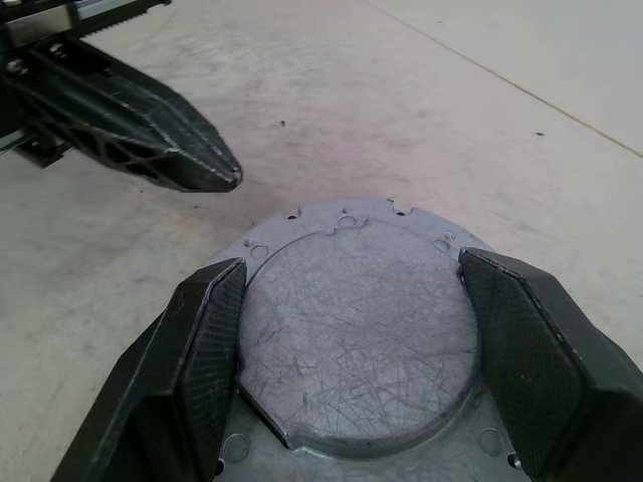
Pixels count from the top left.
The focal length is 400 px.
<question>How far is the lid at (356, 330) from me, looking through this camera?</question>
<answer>Estimated at 8.9 cm.</answer>
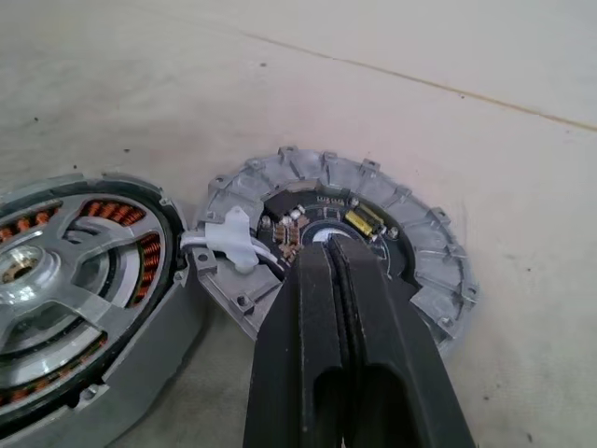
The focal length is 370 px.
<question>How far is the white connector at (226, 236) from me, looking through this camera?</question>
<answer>Estimated at 11.8 cm.</answer>
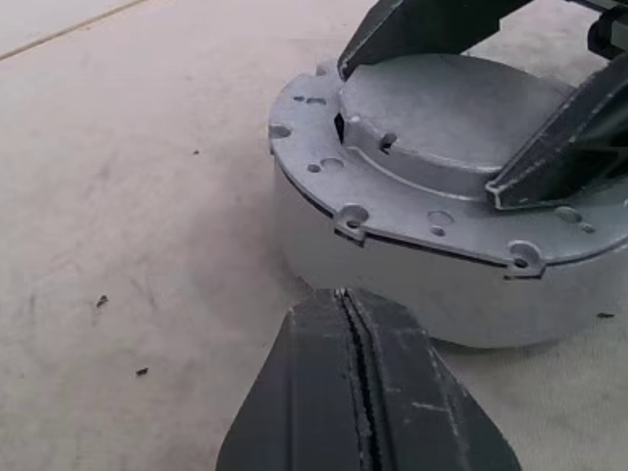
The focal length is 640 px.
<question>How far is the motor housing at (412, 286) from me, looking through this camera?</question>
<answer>Estimated at 13.7 cm.</answer>
